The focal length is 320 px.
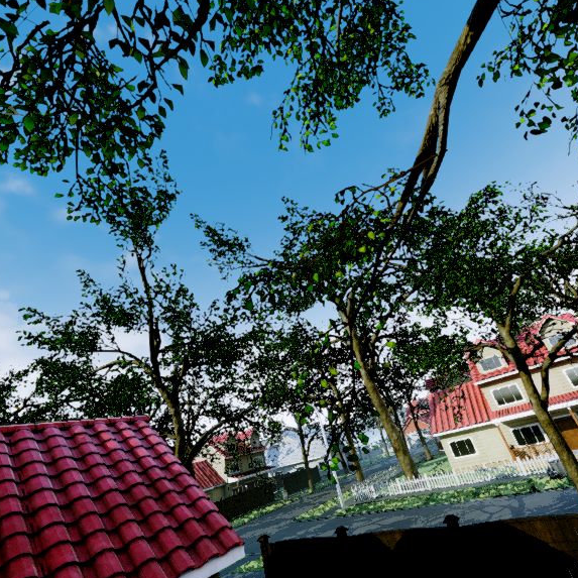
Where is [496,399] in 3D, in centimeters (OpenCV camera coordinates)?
(1657, 887, 2596)

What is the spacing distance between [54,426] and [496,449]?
30301mm

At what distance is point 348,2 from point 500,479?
90.8 ft

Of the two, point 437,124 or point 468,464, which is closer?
point 437,124

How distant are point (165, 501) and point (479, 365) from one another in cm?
2761

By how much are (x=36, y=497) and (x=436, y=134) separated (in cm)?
848

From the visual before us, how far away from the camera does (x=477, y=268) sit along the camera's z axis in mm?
11612

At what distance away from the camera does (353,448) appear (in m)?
35.7

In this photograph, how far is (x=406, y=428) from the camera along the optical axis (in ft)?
251

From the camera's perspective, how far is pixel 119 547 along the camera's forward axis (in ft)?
17.8

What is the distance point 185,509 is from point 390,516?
1880cm

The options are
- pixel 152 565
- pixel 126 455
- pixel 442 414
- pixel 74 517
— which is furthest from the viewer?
pixel 442 414

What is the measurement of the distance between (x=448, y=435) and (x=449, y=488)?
226 inches

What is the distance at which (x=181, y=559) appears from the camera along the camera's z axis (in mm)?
5539

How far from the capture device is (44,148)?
8.28 meters

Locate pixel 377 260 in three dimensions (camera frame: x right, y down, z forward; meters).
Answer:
(1.39, -0.44, 5.12)

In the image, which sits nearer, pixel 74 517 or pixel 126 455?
pixel 74 517

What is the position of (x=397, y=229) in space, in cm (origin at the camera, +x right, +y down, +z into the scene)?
(200, -110, 601)

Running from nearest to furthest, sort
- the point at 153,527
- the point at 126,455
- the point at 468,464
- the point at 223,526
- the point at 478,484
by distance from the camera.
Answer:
the point at 153,527, the point at 223,526, the point at 126,455, the point at 478,484, the point at 468,464

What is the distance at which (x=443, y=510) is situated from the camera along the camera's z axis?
736 inches

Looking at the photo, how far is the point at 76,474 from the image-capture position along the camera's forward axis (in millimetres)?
6481

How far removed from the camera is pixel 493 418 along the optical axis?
24334 millimetres
